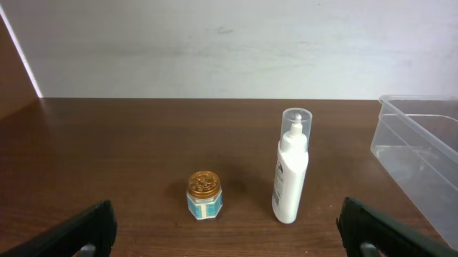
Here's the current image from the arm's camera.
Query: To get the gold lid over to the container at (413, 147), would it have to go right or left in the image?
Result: right
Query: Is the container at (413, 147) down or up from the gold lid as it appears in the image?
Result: up
